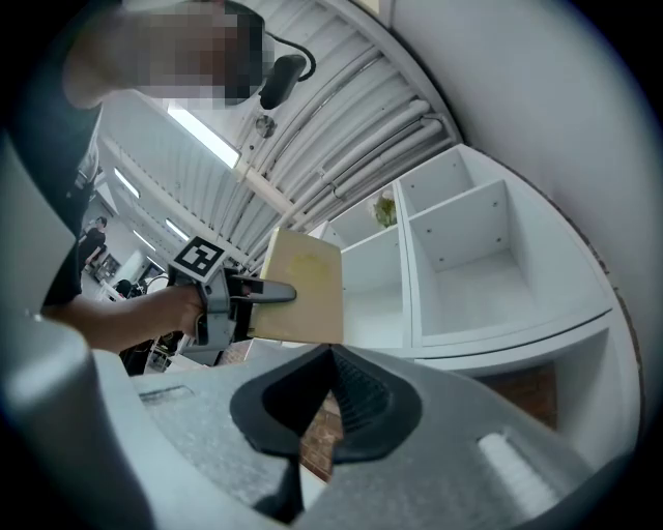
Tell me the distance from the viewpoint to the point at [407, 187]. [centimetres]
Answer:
57.7 cm.
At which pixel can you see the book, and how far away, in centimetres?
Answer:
[303, 289], 27.6 cm
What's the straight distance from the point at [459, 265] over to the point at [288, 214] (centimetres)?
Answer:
188.8 cm.
